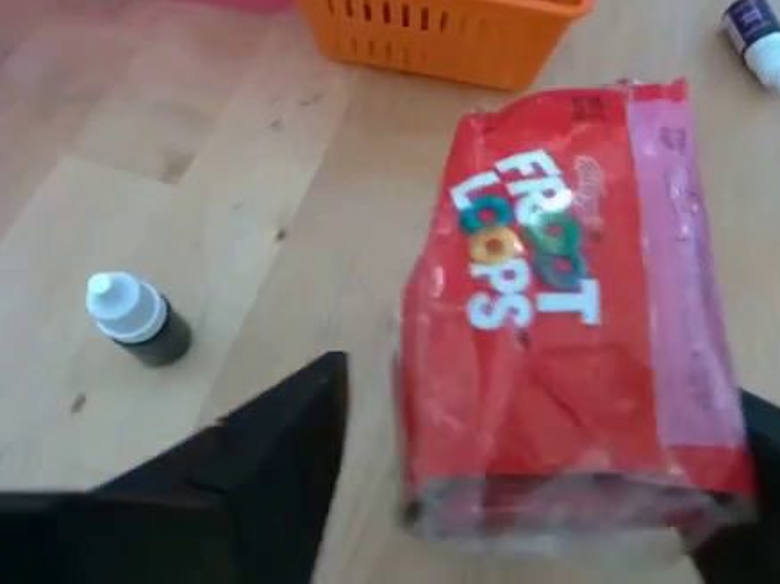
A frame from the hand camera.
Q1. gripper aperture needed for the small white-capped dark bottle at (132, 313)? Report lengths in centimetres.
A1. 1.7cm

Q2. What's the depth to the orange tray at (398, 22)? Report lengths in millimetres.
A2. 210mm

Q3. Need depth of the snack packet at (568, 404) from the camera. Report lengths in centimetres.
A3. 7.0cm

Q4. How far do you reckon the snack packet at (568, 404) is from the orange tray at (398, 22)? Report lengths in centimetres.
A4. 17.8cm

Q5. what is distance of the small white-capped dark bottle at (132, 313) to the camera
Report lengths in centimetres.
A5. 15.8cm

